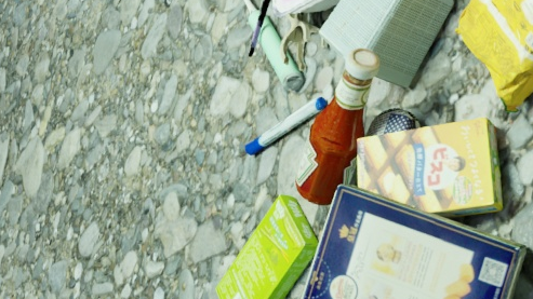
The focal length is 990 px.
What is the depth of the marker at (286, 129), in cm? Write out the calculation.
Edge pixels: (245, 153), (326, 99)
True span parallel to the image plane ≈ 11.9 cm
Apparent span = √((326 - 245)² + (153 - 99)²) = 97 px
Distance from the camera = focal length × true span / apparent span = 990 × 11.9 / 97 = 121.5 cm
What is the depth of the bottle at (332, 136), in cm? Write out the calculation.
Edge pixels: (365, 48), (310, 202)
True span parallel to the image plane ≈ 17.3 cm
Apparent span = √((365 - 310)² + (202 - 48)²) = 164 px
Distance from the camera = focal length × true span / apparent span = 990 × 17.3 / 164 = 104.4 cm
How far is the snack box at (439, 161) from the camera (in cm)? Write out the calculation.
Edge pixels: (356, 182), (499, 162)
True span parallel to the image plane ≈ 14.1 cm
Apparent span = √((499 - 356)² + (182 - 162)²) = 144 px
Distance from the camera = focal length × true span / apparent span = 990 × 14.1 / 144 = 96.9 cm
